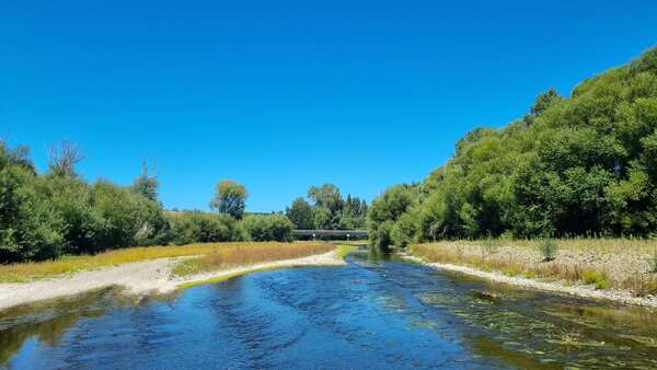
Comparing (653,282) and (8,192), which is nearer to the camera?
(653,282)

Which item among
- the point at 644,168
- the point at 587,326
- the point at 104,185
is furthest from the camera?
the point at 104,185

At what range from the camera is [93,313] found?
21953 millimetres

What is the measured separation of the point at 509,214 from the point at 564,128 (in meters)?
12.9

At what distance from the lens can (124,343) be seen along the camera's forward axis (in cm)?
1667

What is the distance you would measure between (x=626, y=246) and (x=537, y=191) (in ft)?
66.7

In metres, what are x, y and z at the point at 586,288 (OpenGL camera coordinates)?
(14.71, -5.90, -25.98)

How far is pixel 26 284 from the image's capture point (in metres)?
30.5

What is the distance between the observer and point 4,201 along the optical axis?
39500 millimetres

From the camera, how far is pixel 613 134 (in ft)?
141

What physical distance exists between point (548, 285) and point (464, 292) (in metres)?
5.55

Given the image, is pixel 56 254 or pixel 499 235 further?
pixel 499 235

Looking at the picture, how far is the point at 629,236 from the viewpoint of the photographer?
3928 cm

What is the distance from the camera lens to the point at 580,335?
16.8 metres

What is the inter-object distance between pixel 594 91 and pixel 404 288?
34828mm

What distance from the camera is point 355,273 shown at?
4322 centimetres

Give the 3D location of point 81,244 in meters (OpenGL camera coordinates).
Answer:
(-31.68, -7.66, -58.44)

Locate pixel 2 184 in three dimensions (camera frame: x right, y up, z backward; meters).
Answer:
(-28.52, 0.05, -39.88)

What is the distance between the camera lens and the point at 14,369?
44.3 ft

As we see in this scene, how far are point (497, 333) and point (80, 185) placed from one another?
62588mm

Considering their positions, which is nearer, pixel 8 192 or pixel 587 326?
pixel 587 326

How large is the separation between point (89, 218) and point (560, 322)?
55.5 m

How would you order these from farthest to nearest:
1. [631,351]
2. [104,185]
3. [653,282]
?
1. [104,185]
2. [653,282]
3. [631,351]
